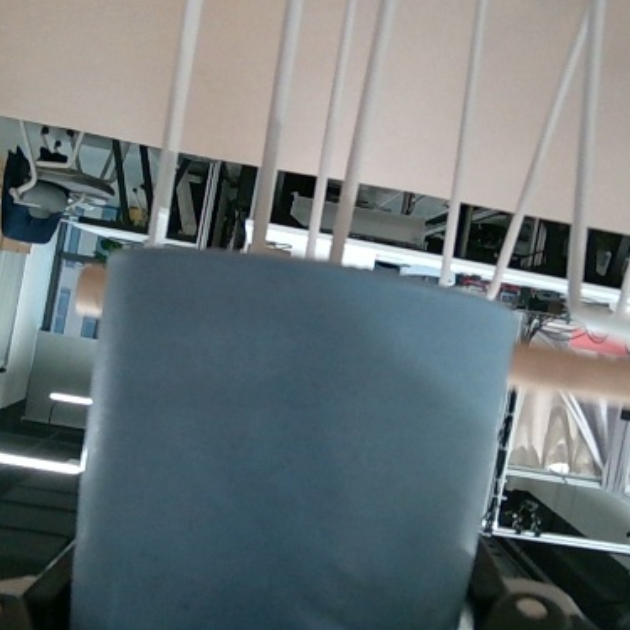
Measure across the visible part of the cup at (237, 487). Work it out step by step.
Actual size ≈ 7.2 cm
Edges: (84, 468), (479, 519)
Size in pixels = √((479 − 84)² + (519 − 468)²) = 398 px
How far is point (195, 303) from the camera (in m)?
0.102
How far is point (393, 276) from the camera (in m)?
0.101
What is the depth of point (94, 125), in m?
0.786
